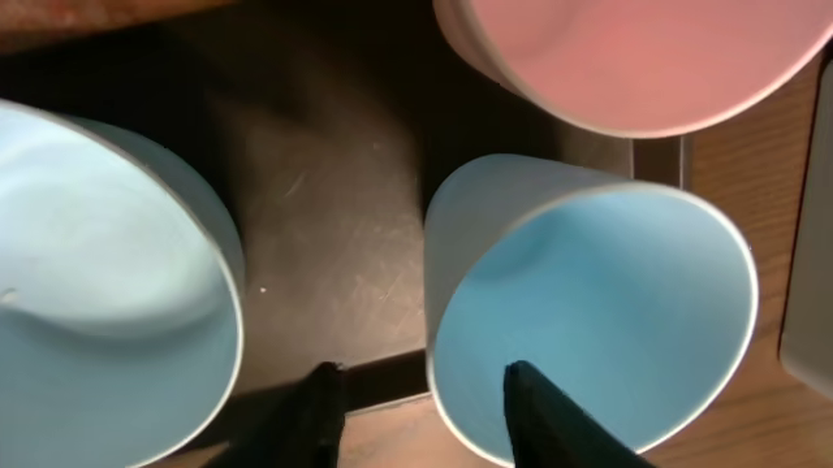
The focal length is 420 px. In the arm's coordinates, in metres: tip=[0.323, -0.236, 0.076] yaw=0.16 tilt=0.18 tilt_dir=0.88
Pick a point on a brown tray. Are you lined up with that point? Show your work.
Brown tray: pixel (340, 222)
Where the gripper would land: (390, 253)
Error right in the picture ≈ -0.019 m
Error up in the picture ≈ 0.013 m
Picture right, in the arm's axes = (cos(yaw), sin(yaw)) = (cos(0.16), sin(0.16)) = (0.987, 0.159)
Picture up, in the arm's axes = (-sin(yaw), cos(yaw)) = (-0.159, 0.987)
Move = error right × picture right + error up × picture up = -0.019 × (0.987, 0.159) + 0.013 × (-0.159, 0.987) = (-0.021, 0.010) m
Goal = tip + move = (0.323, -0.236) + (-0.021, 0.010) = (0.302, -0.226) m
Distance to move = √((-0.021)² + 0.010²) = 0.023 m
Lined up (within 0.02 m)? 0.023 ≥ 0.02, so no
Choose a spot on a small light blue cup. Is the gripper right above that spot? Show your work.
Small light blue cup: pixel (612, 312)
Where the gripper would land: (390, 253)
Error right in the picture ≈ 0.060 m
Error up in the picture ≈ 0.001 m
Picture right, in the arm's axes = (cos(yaw), sin(yaw)) = (cos(0.16), sin(0.16)) = (0.987, 0.159)
Picture up, in the arm's axes = (-sin(yaw), cos(yaw)) = (-0.159, 0.987)
Move = error right × picture right + error up × picture up = 0.060 × (0.987, 0.159) + 0.001 × (-0.159, 0.987) = (0.059, 0.011) m
Goal = tip + move = (0.323, -0.236) + (0.059, 0.011) = (0.382, -0.225) m
Distance to move = √(0.059² + 0.011²) = 0.060 m
Lined up (within 0.02 m)? 0.060 ≥ 0.02, so no
